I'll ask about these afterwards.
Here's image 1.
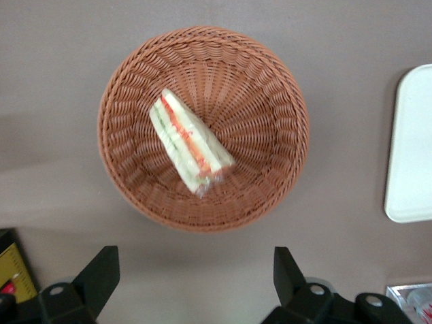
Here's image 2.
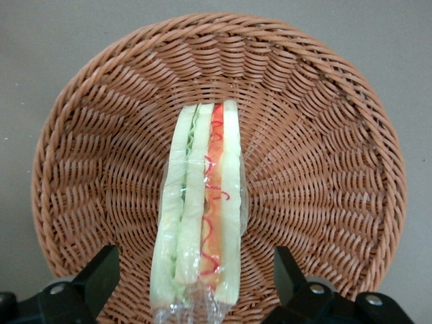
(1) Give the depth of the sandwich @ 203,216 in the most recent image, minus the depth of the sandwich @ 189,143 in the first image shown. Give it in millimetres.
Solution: -166 millimeters.
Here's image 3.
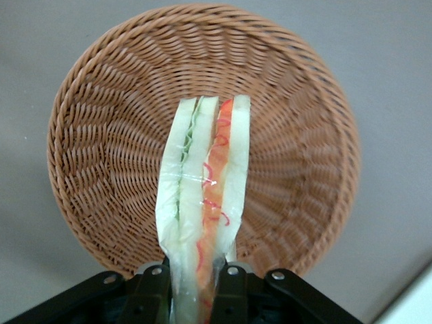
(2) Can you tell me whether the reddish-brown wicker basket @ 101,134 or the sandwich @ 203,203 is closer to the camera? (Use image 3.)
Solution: The sandwich.
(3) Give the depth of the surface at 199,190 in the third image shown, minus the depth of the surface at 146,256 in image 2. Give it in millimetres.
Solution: -131 millimeters.
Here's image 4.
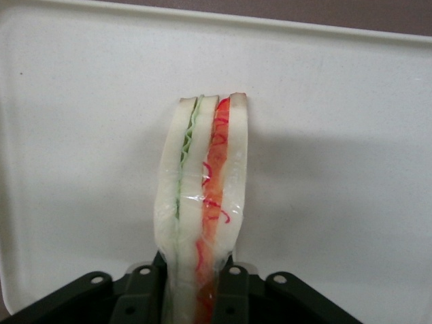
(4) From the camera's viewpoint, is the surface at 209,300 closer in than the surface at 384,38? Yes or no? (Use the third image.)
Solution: Yes.
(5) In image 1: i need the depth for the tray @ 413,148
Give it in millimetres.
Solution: 426 millimeters.
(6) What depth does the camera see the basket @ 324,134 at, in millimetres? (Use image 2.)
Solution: 234 millimeters.
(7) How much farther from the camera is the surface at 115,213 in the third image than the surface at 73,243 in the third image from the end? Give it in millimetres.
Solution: 75 millimeters.
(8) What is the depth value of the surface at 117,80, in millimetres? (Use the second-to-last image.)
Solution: 258 millimeters.
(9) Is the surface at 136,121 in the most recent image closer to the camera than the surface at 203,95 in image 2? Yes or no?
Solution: Yes.
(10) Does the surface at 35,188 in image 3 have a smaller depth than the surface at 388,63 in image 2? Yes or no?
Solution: No.
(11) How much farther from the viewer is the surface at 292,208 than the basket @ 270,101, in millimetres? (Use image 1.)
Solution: 77 millimeters.
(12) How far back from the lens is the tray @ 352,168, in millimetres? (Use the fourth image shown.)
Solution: 195 millimeters.
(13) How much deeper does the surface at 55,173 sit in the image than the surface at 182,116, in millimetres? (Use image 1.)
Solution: 103 millimeters.
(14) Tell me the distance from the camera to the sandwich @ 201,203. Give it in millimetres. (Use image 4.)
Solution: 129 millimeters.
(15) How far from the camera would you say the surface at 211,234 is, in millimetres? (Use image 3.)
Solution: 121 millimeters.
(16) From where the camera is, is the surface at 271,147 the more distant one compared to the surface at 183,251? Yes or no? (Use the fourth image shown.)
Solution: Yes.
